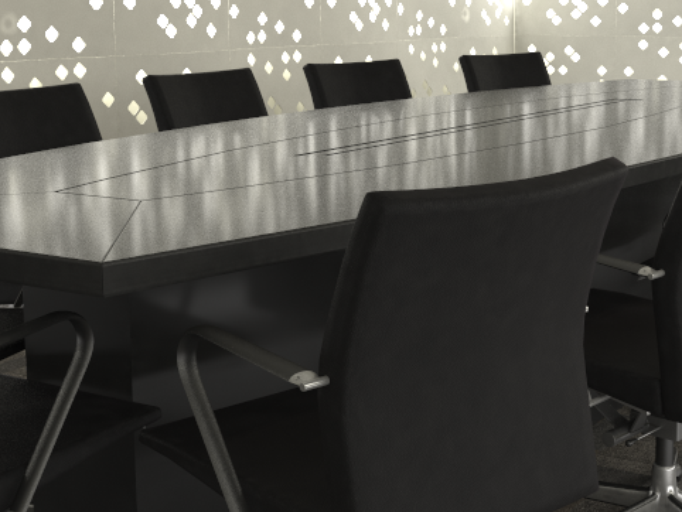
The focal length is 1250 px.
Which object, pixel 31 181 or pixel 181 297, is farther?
pixel 31 181

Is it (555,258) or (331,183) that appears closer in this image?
(555,258)

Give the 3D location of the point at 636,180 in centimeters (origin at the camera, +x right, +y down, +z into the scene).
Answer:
(53, -14, 222)

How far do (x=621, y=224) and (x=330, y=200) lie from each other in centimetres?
117

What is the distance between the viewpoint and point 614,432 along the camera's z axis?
81.0 inches

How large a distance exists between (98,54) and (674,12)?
3199 mm

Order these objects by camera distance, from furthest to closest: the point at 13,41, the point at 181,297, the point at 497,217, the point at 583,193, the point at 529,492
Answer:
the point at 13,41 → the point at 181,297 → the point at 529,492 → the point at 583,193 → the point at 497,217

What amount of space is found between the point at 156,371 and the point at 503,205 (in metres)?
0.75

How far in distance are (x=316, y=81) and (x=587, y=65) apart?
10.0 ft

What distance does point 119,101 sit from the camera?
4403 mm

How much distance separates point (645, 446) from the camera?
2680mm

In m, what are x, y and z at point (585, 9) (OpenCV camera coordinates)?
(1.31, -1.33, 6.63)

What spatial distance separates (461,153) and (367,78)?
166cm

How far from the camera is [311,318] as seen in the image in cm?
210

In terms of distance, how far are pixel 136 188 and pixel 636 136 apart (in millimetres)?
1166

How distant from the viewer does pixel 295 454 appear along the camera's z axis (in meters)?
1.61

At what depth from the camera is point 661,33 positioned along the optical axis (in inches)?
247

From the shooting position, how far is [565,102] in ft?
11.6

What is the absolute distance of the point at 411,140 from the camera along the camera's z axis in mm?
2645

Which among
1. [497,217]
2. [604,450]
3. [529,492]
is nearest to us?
[497,217]

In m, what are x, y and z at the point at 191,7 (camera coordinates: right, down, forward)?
(-0.54, -0.91, 4.63)

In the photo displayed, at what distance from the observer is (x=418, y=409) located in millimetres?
1425

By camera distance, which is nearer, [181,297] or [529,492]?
[529,492]
